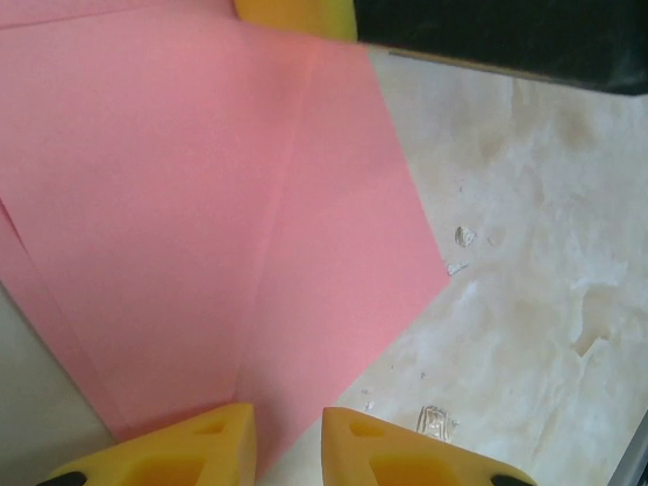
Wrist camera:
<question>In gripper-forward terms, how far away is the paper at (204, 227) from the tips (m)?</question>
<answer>About 0.015 metres.</answer>
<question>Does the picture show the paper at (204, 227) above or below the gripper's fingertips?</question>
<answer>Above.</answer>
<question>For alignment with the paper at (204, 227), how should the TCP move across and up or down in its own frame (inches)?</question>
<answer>Left: 0.6 inches and up: 1.5 inches.</answer>
